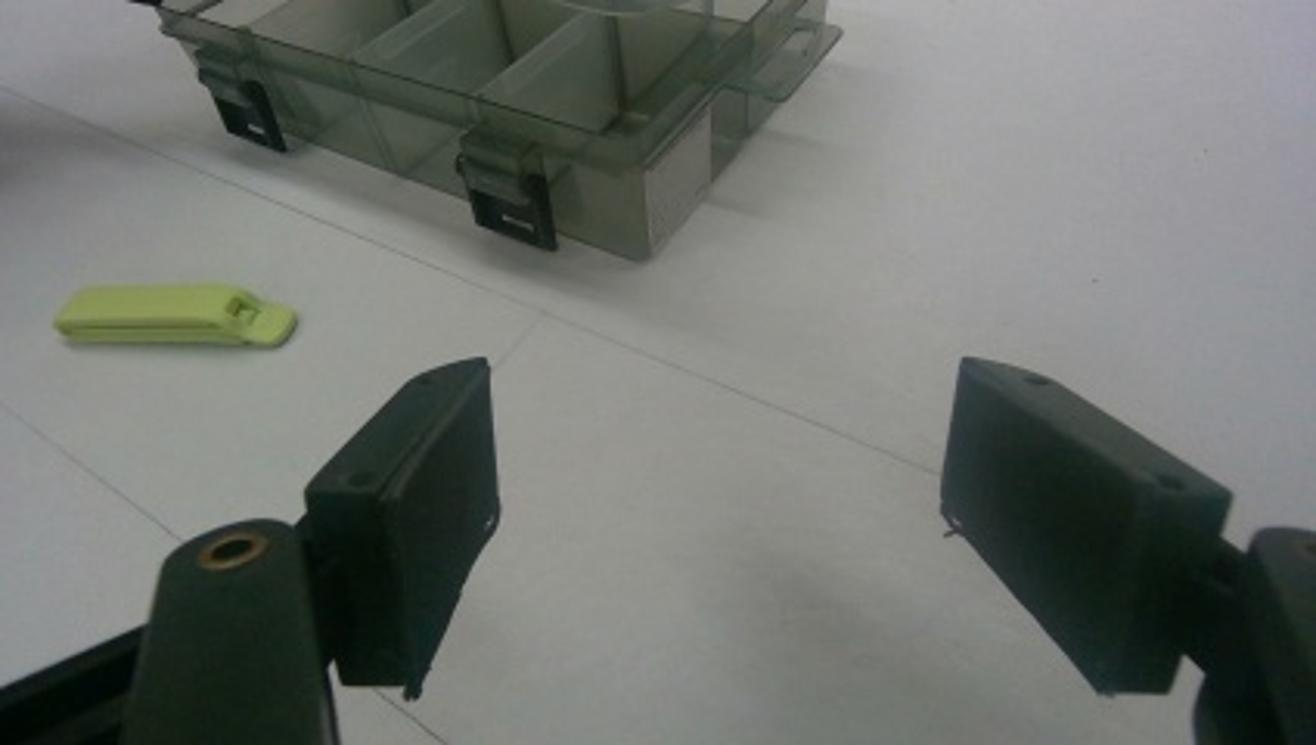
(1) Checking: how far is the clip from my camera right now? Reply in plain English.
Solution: The camera is 6.9 inches from the clip.
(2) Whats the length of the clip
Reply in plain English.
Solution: It comes to about 2.5 inches.
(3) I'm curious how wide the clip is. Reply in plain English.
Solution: Probably around 0.7 inches.
